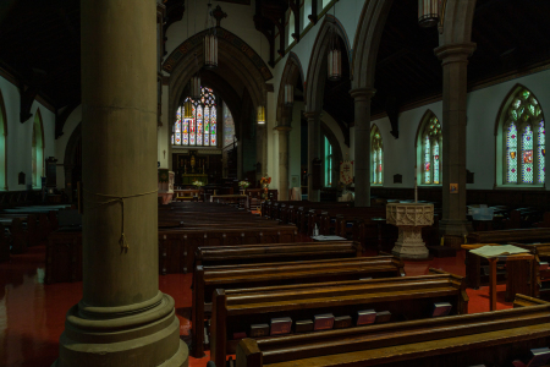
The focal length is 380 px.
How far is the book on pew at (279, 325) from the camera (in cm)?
240.0
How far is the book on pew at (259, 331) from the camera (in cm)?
240.8
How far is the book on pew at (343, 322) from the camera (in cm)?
257.2
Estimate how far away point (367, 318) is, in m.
2.574
